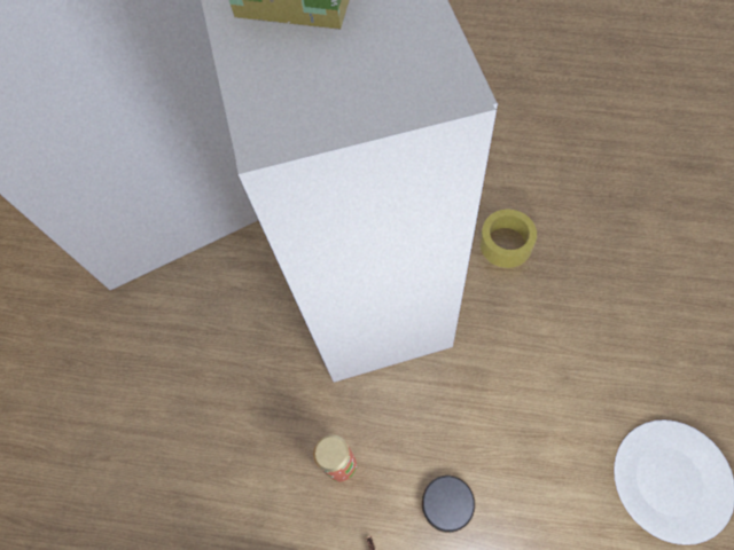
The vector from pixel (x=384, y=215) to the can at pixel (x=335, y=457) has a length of 42.7cm.
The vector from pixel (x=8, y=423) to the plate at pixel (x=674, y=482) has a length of 113.7cm.
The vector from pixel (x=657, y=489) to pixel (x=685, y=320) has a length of 31.5cm.
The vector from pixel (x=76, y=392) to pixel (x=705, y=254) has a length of 120.1cm.
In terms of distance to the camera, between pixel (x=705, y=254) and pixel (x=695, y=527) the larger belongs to pixel (x=705, y=254).
